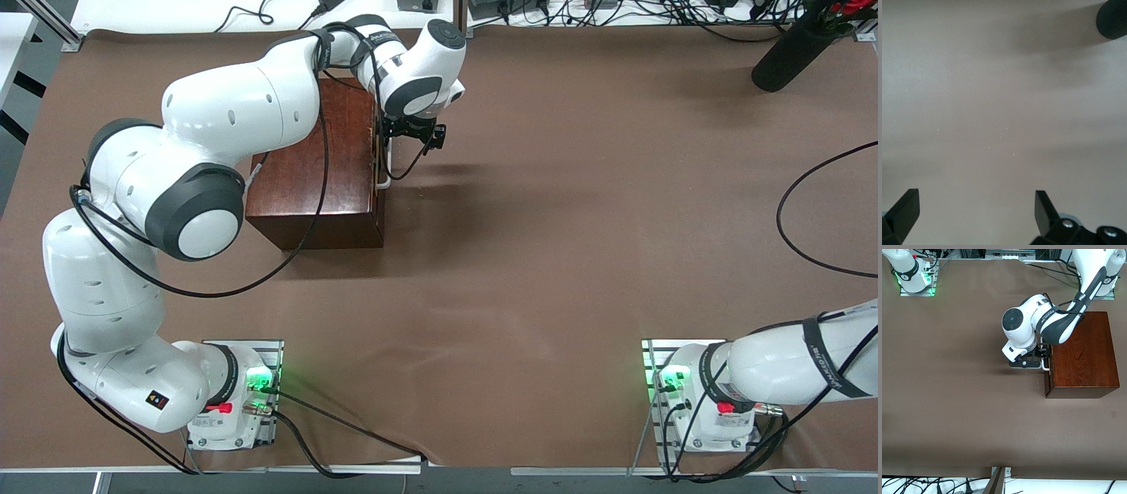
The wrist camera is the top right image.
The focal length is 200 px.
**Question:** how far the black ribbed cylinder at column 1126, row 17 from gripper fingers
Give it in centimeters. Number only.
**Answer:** 44.1

